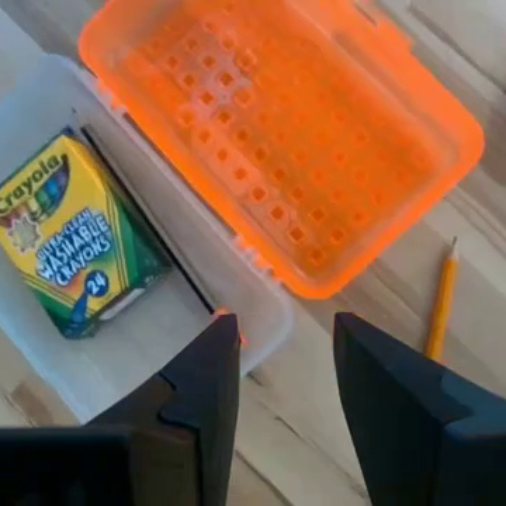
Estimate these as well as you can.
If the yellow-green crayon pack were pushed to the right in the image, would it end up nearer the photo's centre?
Yes
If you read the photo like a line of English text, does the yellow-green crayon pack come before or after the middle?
Before
